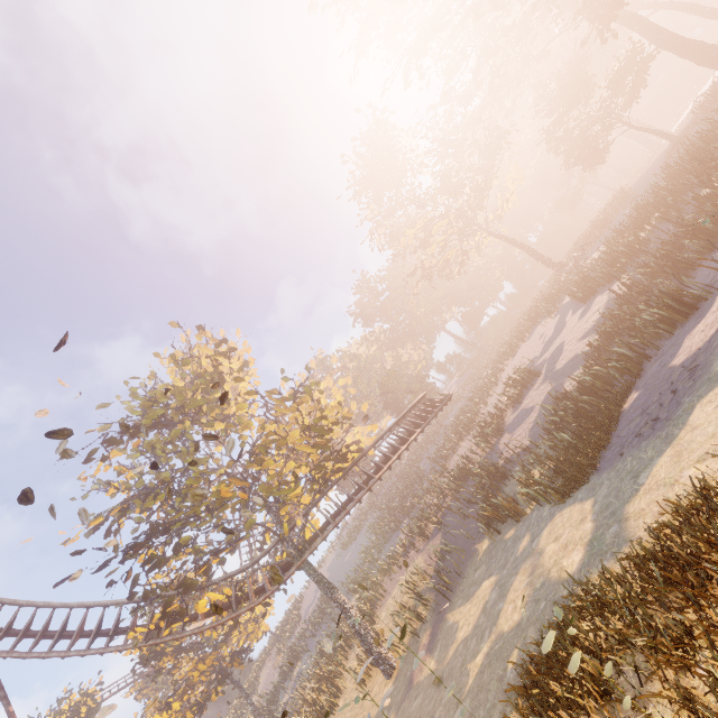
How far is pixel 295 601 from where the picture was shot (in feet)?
197

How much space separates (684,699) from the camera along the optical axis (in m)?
3.74

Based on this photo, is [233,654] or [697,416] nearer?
[697,416]

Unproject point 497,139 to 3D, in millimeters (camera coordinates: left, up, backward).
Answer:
(-12410, 19645, -32156)

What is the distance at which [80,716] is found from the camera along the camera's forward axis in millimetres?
40469

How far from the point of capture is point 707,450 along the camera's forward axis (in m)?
6.22

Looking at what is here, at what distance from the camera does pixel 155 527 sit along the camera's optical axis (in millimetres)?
16984

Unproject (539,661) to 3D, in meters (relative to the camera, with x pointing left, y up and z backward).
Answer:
(-3.09, -5.18, -6.15)

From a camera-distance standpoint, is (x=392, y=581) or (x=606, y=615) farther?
(x=392, y=581)

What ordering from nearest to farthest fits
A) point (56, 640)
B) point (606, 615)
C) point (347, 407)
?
1. point (606, 615)
2. point (56, 640)
3. point (347, 407)

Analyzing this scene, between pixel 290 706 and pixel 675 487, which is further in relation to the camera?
pixel 290 706

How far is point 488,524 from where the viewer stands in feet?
51.5

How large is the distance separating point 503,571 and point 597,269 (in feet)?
69.7

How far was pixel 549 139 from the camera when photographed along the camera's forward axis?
35531 mm

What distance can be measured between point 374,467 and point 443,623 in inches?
1094

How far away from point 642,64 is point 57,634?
190 feet

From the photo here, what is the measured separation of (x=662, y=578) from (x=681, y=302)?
9.91 m

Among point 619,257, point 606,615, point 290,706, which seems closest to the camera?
point 606,615

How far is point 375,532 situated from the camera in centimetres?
4169

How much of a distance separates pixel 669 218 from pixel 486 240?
26.0m

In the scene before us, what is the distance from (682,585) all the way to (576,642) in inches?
77.6

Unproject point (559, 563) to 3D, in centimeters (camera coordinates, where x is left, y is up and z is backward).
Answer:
(-486, -497, -871)

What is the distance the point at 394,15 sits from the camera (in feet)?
126
